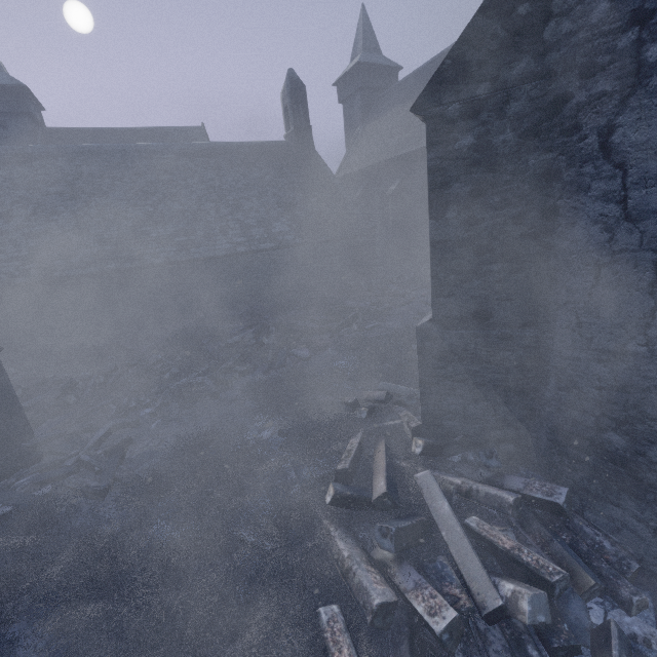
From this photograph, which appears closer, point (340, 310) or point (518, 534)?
point (518, 534)

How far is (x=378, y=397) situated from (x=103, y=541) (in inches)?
175

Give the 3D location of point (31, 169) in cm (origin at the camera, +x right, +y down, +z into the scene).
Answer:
(-1444, -771, 1596)

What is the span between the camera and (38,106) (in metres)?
26.5

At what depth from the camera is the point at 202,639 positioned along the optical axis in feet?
9.31

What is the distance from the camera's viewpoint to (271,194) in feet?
61.0

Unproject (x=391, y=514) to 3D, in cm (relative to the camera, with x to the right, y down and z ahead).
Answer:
(76, 226, 398)

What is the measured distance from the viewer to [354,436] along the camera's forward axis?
5.39 metres

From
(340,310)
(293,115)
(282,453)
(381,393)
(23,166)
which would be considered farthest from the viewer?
(293,115)

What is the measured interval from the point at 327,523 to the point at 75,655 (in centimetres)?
248

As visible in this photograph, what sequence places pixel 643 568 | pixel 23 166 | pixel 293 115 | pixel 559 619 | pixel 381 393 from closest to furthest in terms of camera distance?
pixel 559 619, pixel 643 568, pixel 381 393, pixel 23 166, pixel 293 115

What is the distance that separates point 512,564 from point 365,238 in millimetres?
16975

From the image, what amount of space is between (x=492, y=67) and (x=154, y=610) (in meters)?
6.26

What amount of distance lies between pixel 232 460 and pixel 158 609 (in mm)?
1982

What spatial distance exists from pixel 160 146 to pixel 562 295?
22.0m

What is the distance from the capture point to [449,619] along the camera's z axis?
2.59 m

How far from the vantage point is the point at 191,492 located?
4762mm

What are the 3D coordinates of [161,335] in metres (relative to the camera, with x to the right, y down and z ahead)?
(-6.78, 0.27, 13.36)

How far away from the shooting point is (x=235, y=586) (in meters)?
3.38

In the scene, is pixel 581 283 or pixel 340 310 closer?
pixel 581 283

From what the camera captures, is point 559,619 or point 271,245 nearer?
point 559,619

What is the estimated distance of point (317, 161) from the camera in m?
21.2

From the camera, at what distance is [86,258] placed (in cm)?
1379
